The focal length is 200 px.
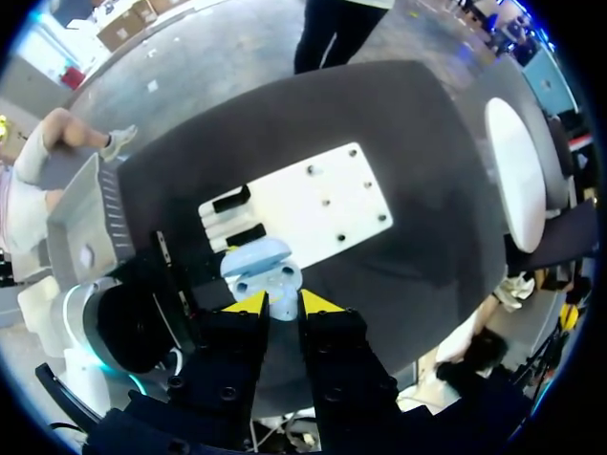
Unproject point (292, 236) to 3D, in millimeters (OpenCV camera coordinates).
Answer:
(-18, 14, 315)

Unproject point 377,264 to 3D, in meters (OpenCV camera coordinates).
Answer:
(0.126, 0.063, 0.328)

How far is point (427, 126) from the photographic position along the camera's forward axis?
0.34 m

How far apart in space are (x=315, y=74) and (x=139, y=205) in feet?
1.47

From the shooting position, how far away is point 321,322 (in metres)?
0.09

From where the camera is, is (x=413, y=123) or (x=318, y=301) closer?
(x=318, y=301)

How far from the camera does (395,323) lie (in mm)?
329

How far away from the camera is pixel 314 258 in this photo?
31.7cm

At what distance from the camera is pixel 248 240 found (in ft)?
0.96

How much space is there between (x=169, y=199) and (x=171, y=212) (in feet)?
0.08

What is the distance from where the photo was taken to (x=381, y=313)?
12.90 inches

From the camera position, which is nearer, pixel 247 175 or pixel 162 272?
pixel 162 272

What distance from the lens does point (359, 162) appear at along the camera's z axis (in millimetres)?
323

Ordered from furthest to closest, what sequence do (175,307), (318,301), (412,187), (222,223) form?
(412,187)
(222,223)
(175,307)
(318,301)

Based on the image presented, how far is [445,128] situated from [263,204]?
44.5 cm

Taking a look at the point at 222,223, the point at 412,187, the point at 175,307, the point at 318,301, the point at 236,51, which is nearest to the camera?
the point at 318,301

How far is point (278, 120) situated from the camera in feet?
1.06

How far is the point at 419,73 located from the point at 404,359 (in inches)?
27.05

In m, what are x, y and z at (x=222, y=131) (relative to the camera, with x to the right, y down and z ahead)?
(-0.146, -0.174, 0.317)

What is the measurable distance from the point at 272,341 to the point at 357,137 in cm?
39.4

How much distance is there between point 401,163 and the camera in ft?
1.10

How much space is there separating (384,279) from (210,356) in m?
0.32

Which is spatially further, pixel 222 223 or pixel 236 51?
pixel 236 51
